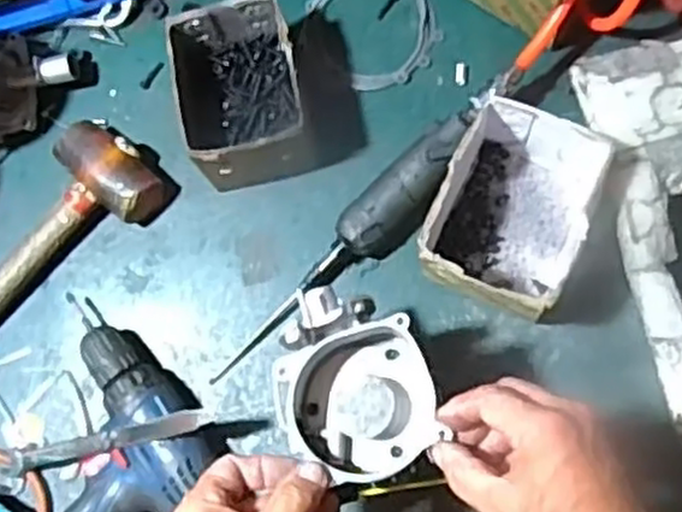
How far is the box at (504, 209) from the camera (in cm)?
68.2
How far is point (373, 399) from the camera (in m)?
0.542
